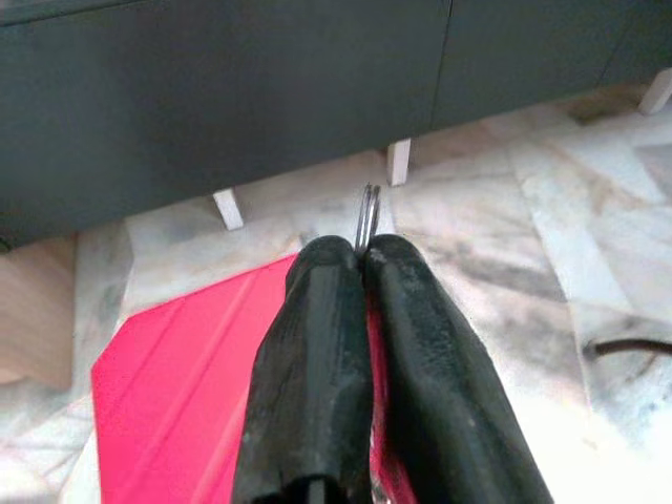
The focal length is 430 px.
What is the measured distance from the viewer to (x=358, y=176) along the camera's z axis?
1.05m

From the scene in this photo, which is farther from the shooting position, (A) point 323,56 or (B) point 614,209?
(B) point 614,209

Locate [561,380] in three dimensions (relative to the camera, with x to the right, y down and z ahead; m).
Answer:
(0.399, 0.234, 0.749)

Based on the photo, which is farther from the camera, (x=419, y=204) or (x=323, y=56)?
(x=419, y=204)

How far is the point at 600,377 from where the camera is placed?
0.75m

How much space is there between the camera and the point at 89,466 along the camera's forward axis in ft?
2.33

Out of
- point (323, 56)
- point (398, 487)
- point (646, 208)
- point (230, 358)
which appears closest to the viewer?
point (398, 487)

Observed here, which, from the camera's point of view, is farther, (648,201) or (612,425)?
(648,201)

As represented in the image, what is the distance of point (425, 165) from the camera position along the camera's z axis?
1.06 metres

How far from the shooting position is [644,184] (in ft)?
3.27

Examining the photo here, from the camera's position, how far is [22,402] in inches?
30.77

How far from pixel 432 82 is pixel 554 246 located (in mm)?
455

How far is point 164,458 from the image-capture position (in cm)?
30.7

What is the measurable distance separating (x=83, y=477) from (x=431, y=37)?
901 mm

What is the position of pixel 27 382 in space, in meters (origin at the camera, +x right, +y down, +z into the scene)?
(-0.581, 0.254, 0.802)

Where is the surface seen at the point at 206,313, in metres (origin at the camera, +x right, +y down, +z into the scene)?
(-0.112, 0.057, 0.369)

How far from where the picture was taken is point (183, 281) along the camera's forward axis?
90.4 centimetres

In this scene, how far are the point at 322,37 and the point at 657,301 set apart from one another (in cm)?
79.7

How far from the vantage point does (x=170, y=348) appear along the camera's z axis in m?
0.35

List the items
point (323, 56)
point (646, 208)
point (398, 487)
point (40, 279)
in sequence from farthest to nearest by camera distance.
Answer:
point (646, 208) → point (40, 279) → point (323, 56) → point (398, 487)

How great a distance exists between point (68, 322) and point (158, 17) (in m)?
0.63

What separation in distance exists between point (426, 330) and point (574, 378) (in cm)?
83.1

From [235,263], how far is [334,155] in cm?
32.9
